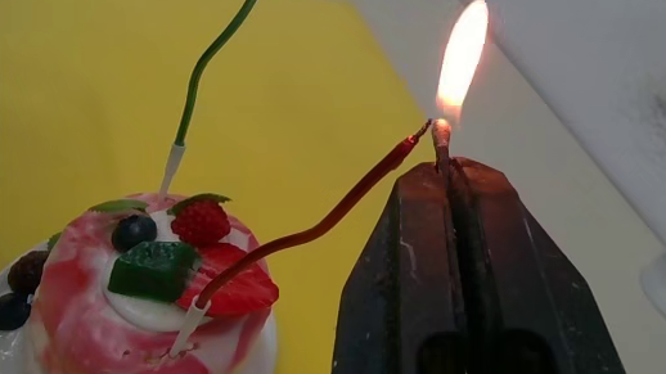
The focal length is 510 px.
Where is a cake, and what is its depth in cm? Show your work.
Pixel: (103, 370)
Edge pixels: (30, 314), (269, 314)
Size in the image = 269 - 30 = 239 px
True size ≈ 8.2 cm
Depth = focal length · true size / size in the image = 510 · 8.2 / 239 = 17.5 cm
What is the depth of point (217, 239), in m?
0.19
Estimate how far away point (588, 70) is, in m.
0.68
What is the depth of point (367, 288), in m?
0.07
